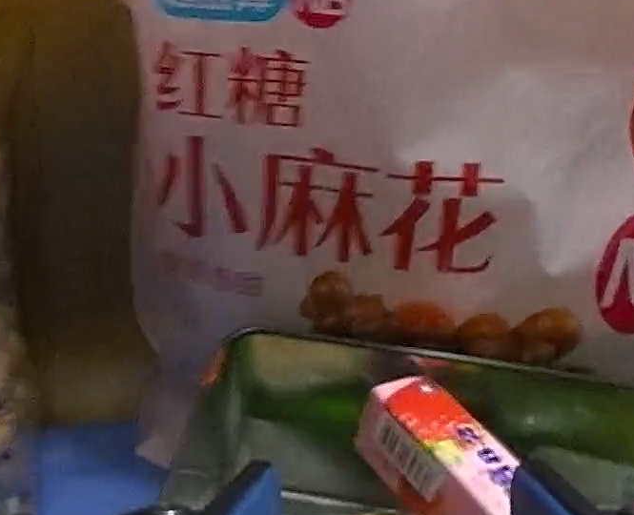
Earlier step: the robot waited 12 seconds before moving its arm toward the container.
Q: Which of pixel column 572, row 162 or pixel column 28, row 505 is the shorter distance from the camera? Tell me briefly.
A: Should be pixel column 572, row 162.
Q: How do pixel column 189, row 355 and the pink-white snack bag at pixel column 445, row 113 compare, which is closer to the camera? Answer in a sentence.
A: That's the pink-white snack bag at pixel column 445, row 113.
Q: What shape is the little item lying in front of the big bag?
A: It is a long rectangular box.
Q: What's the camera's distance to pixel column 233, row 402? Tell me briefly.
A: Approximately 20.4 cm.
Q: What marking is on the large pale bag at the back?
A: Large red Chinese characters
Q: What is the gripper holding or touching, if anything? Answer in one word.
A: Box
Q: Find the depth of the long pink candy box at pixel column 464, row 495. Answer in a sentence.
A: The long pink candy box at pixel column 464, row 495 sits about 17.2 cm away.
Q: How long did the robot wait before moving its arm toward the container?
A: It waited 12 seconds.
